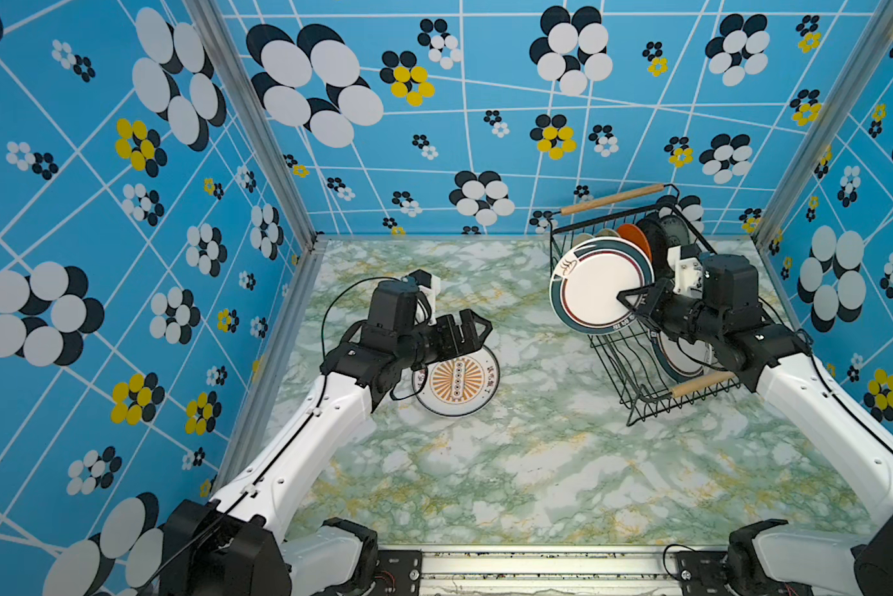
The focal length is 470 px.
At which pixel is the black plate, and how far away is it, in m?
(653, 228), 1.039 m
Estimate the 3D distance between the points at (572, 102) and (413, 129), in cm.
34.7
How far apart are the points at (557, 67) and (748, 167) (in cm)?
52.1
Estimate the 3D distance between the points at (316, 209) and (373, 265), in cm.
20.7
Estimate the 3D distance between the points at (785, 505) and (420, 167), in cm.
97.2
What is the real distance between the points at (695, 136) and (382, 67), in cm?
67.5
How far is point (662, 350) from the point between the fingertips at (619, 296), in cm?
26.3
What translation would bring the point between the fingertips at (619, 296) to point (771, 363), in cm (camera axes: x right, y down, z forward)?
11.4, 6.9, -25.4
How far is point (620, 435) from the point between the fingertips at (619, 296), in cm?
28.9
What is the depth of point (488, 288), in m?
1.124
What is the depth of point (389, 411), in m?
0.932
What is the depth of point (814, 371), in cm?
53.0
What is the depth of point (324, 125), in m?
1.012
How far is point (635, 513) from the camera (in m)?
0.814
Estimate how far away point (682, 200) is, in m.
1.182
